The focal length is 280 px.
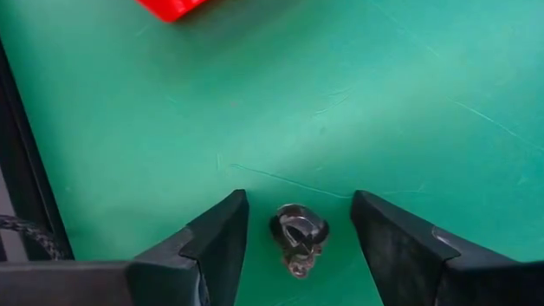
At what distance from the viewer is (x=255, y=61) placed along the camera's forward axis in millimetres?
114

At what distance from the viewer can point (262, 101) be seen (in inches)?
4.46

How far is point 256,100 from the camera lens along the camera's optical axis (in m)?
0.113

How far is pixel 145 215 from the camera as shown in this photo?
112 mm

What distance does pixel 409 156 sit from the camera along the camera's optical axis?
10.9 centimetres

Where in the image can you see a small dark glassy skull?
[298, 236]

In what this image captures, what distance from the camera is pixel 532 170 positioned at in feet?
0.347

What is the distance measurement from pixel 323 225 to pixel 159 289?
0.224ft

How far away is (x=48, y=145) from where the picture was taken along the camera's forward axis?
4.52 inches

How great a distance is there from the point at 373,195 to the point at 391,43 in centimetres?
6.1

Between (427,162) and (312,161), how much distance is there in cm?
4.5

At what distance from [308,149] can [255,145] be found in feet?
0.070

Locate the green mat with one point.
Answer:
(359, 100)

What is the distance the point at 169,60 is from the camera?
0.116 meters

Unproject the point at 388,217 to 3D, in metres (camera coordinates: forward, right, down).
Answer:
(0.080, 0.033, 0.018)

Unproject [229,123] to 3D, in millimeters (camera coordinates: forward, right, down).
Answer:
(113, -17, -12)
